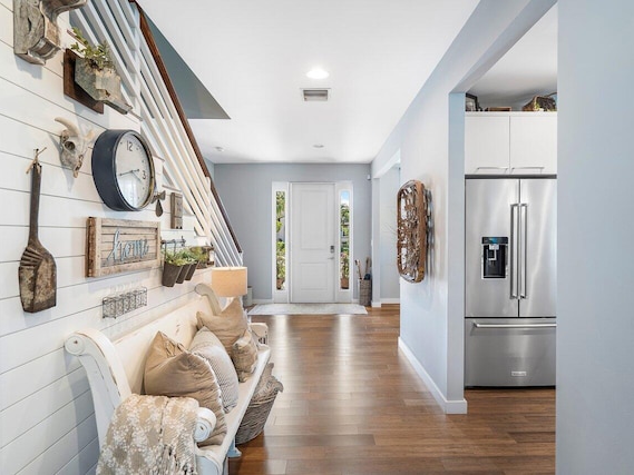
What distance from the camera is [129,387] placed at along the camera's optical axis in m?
1.55

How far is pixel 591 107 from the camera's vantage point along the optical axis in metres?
1.27

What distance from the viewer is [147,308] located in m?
2.10

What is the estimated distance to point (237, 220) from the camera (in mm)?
7038

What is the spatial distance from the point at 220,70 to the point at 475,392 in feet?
11.2

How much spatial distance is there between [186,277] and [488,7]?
241 cm

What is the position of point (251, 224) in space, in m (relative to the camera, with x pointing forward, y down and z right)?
(7.04, -0.25, -1.24)

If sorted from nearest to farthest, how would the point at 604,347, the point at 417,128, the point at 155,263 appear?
1. the point at 604,347
2. the point at 155,263
3. the point at 417,128

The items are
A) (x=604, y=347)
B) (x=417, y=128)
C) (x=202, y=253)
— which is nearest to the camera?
(x=604, y=347)

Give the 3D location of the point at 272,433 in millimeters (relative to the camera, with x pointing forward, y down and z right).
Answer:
(2517, 1327, -302)

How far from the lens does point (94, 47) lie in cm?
171

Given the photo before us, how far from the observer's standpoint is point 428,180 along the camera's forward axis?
10.8 feet

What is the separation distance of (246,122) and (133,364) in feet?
11.1

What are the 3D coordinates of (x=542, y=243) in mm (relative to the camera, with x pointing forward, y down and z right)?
(3086, 46, 1873)

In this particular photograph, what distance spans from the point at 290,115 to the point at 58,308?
3244 millimetres

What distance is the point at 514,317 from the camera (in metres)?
3.12

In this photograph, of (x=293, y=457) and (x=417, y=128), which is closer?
(x=293, y=457)

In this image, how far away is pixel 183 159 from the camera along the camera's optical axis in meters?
2.74

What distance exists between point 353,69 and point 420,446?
2777 mm

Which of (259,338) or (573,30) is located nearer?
(573,30)

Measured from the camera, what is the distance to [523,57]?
271 centimetres

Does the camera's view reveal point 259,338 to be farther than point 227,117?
No

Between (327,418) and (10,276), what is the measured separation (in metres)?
2.19
